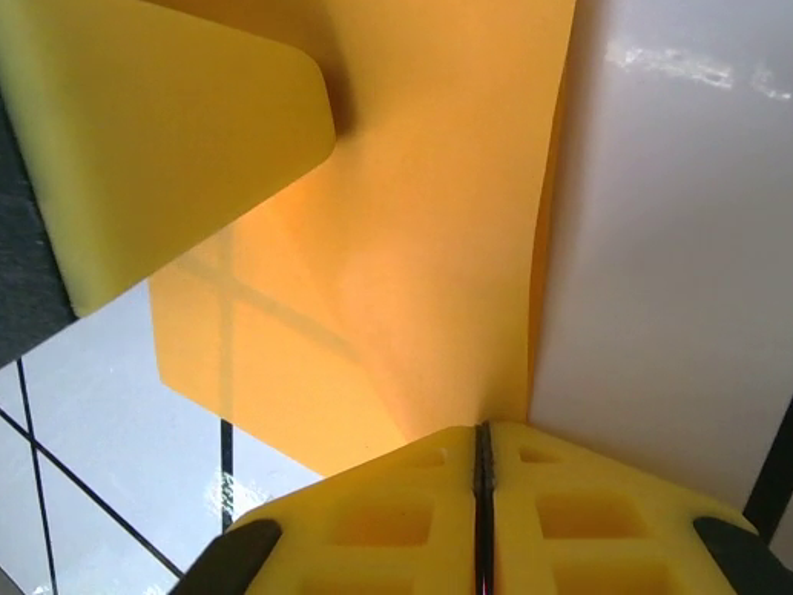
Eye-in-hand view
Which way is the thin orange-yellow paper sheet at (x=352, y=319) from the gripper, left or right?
left
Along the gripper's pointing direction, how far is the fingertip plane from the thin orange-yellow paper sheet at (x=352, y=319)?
1.8 centimeters
